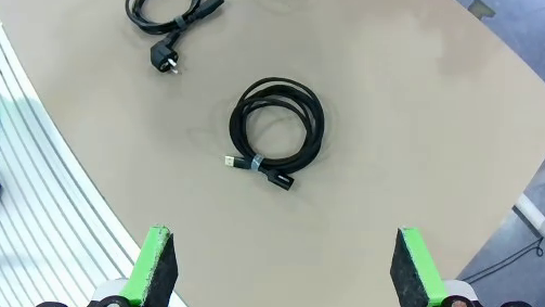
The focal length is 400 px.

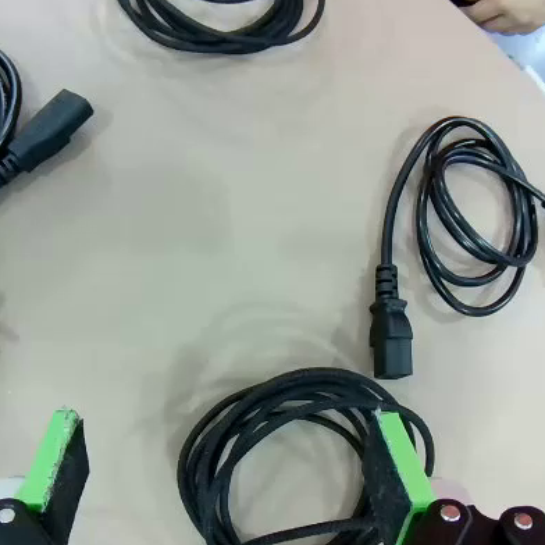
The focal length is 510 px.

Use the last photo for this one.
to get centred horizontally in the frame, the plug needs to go left.
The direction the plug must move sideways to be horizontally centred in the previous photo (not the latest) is right.
